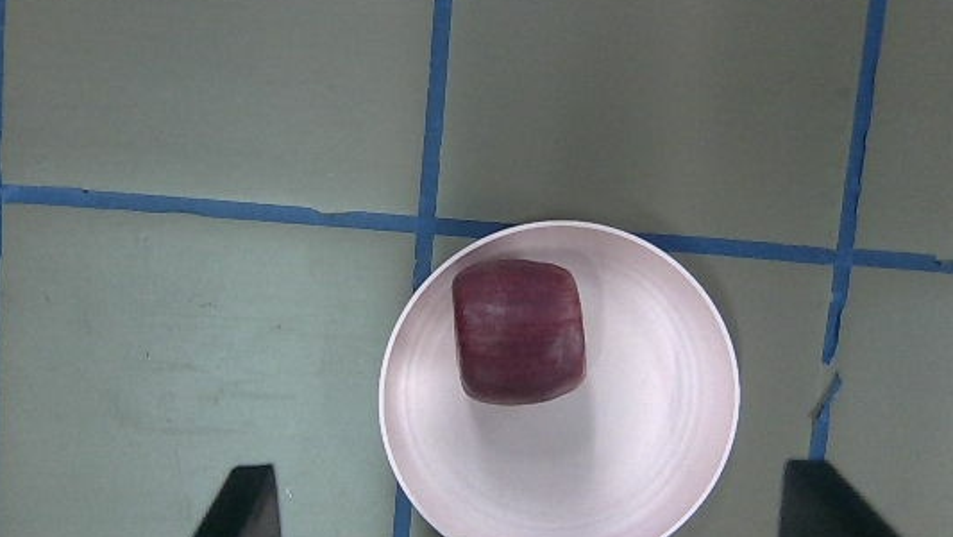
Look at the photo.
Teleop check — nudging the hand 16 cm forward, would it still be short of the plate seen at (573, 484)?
yes
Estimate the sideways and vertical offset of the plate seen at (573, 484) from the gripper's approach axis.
right 4.2 cm, down 13.9 cm
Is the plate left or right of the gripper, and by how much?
right 4.2 cm
